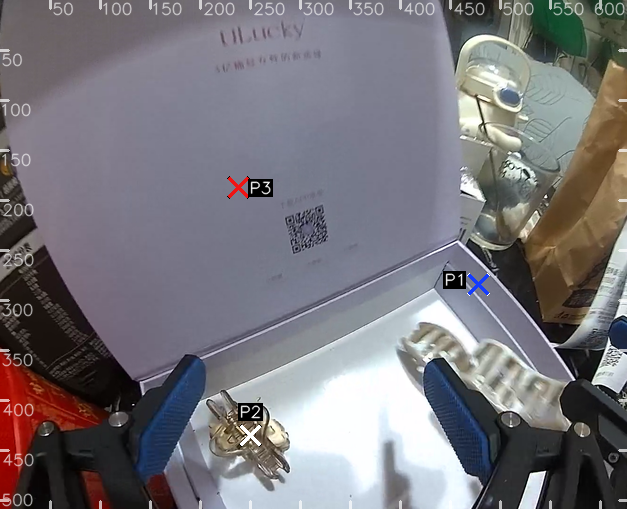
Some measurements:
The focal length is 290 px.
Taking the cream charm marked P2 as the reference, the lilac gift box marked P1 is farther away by 5.2 centimetres.
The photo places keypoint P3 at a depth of 11.1 centimetres.
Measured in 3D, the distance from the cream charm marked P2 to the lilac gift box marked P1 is 17.6 centimetres.
